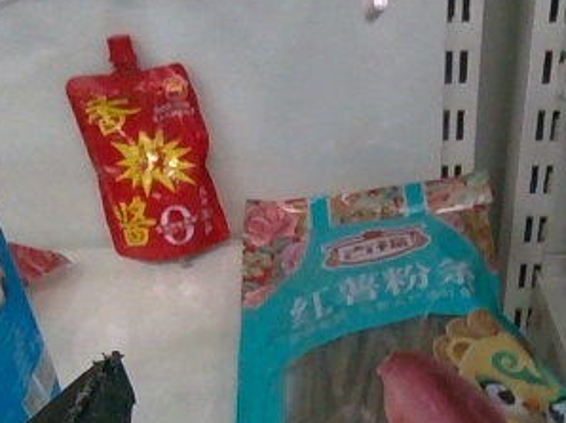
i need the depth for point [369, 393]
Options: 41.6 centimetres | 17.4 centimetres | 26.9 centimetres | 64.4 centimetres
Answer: 41.6 centimetres
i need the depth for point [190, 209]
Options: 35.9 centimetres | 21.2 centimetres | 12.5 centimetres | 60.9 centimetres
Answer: 60.9 centimetres
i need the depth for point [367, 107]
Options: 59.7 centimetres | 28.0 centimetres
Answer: 59.7 centimetres
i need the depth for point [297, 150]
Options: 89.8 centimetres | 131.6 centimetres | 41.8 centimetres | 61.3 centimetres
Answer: 61.3 centimetres
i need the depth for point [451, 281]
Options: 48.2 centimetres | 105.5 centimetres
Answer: 48.2 centimetres
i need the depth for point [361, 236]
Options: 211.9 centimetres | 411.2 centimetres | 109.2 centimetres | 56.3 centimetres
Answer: 56.3 centimetres
